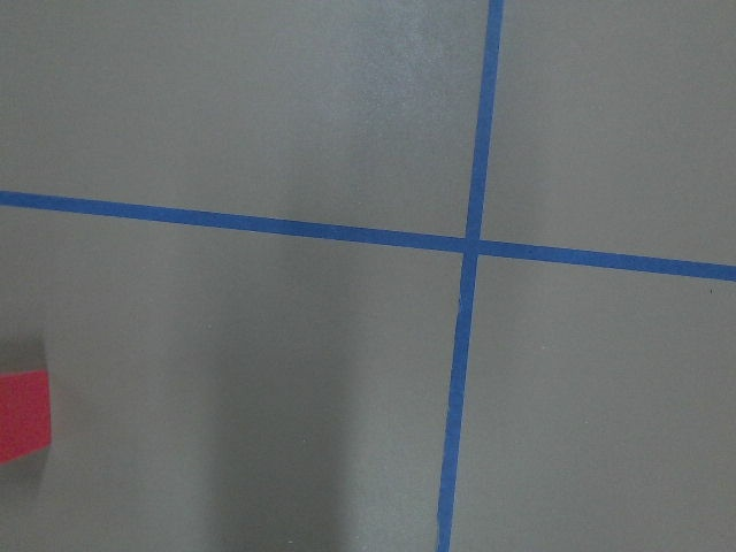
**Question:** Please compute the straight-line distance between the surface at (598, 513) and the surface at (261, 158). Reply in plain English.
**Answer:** About 33.2 centimetres apart.

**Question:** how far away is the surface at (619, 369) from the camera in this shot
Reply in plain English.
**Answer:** 35.8 centimetres or so.

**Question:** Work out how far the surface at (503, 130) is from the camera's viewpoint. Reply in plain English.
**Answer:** Maybe 36.6 centimetres.

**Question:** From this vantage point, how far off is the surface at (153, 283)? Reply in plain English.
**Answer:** About 36.5 centimetres from the camera.

